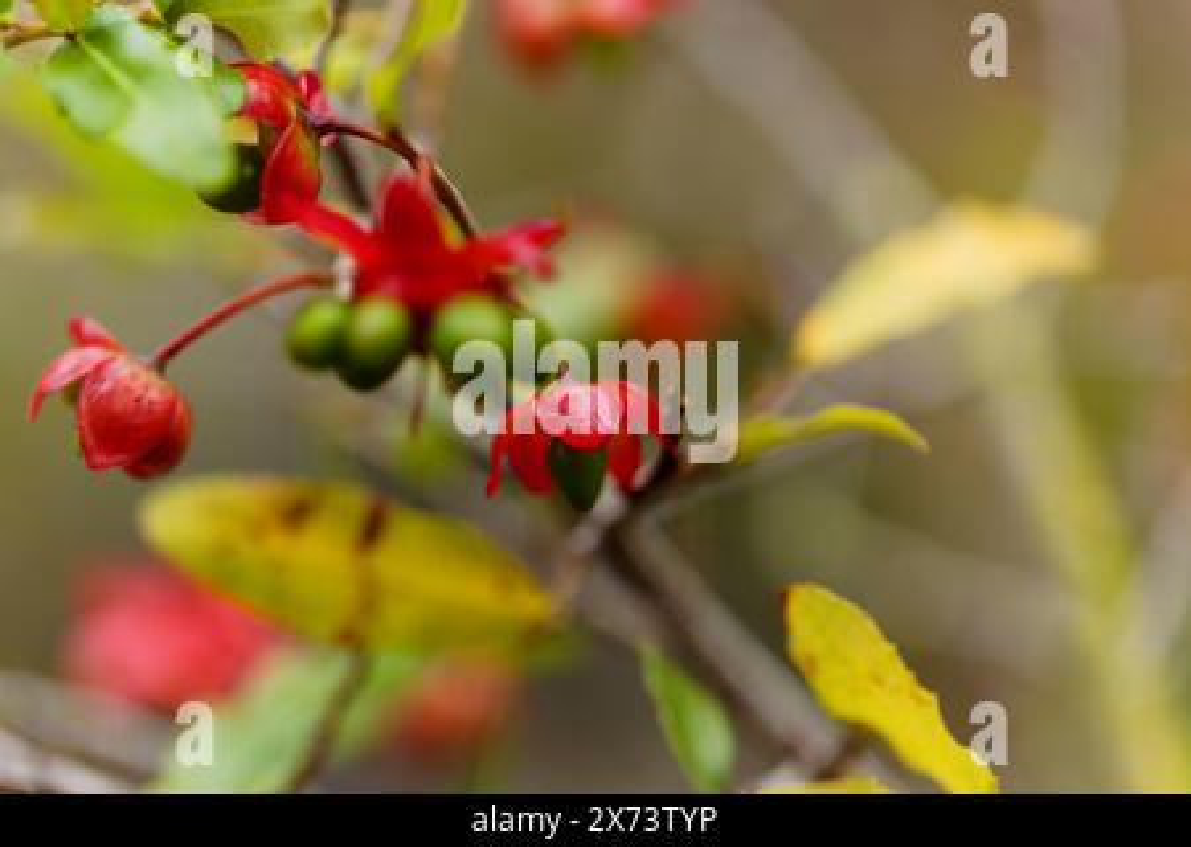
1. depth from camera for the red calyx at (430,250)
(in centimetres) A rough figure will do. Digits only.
24
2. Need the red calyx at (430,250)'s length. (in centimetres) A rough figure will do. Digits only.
2
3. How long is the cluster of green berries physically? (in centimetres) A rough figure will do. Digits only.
2
